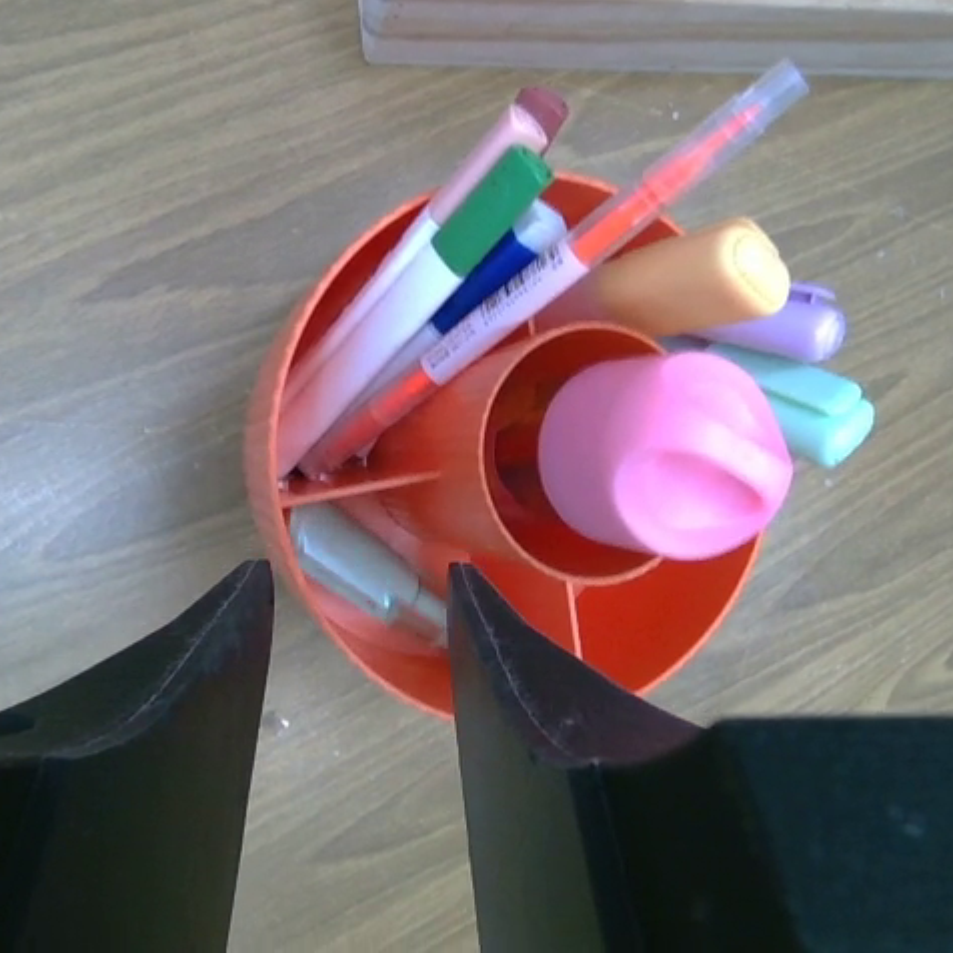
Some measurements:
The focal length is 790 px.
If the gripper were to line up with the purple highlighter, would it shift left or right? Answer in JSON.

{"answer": "right"}

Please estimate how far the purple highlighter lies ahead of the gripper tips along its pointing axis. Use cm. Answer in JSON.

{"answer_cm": 7}

